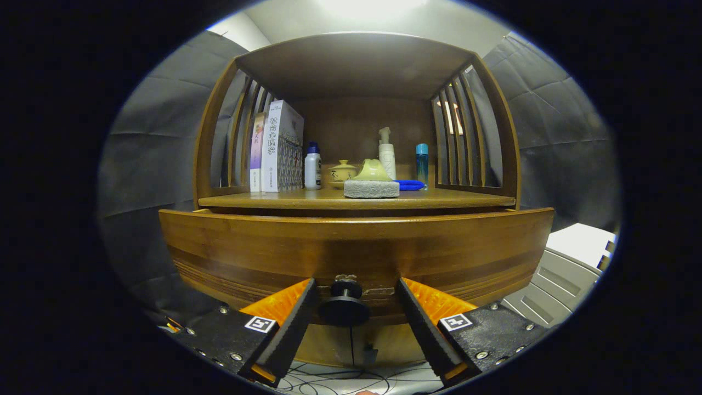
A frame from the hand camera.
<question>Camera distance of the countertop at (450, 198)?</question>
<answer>Around 0.212 m</answer>
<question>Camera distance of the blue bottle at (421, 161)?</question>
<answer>Around 0.443 m</answer>
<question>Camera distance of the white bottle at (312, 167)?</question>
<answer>Around 0.406 m</answer>
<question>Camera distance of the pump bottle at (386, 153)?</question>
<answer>Around 0.450 m</answer>
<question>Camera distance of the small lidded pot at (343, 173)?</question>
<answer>Around 0.418 m</answer>
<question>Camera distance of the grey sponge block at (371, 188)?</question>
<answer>Around 0.212 m</answer>
